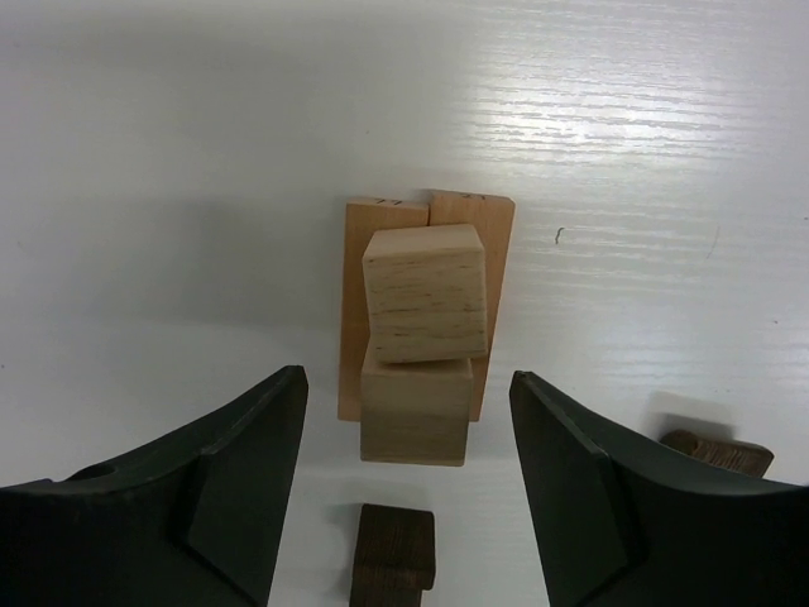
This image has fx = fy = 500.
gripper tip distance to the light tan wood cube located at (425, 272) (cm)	4
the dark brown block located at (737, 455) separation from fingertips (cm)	12
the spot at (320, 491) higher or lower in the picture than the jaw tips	lower
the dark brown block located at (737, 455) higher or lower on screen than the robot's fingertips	lower
